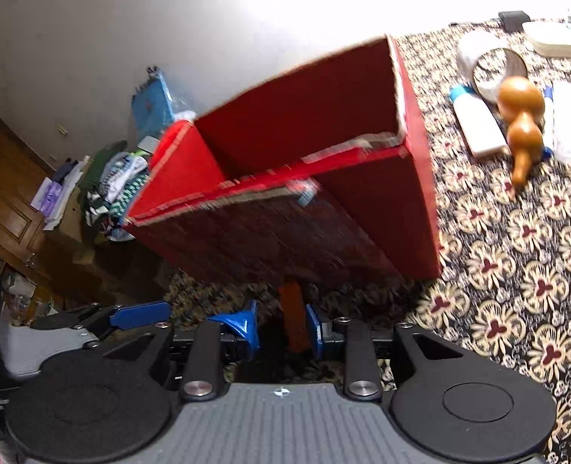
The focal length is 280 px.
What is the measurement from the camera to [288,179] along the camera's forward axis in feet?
0.46

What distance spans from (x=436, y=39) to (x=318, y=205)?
51.3 cm

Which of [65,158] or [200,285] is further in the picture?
[65,158]

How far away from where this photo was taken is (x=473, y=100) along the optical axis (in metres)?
0.23

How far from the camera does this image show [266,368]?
222 millimetres

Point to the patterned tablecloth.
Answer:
[510,293]

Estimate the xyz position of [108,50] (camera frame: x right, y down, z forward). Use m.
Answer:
(-0.619, -0.644, 0.689)

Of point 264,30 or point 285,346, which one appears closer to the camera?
point 285,346

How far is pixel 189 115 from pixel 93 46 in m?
0.52

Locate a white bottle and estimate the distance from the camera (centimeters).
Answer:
(476, 127), 22.0 centimeters

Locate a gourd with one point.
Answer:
[520, 119]

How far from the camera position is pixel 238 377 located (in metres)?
0.23

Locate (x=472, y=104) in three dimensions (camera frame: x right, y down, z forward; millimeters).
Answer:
(204, -140, 234)

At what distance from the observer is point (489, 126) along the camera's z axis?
0.21 meters

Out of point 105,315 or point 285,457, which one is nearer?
point 285,457

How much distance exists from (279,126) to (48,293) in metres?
2.37

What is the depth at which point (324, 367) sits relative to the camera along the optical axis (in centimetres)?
19.7

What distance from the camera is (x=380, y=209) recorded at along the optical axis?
0.469 feet

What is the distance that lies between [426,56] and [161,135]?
776mm

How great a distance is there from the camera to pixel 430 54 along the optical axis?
37.0cm
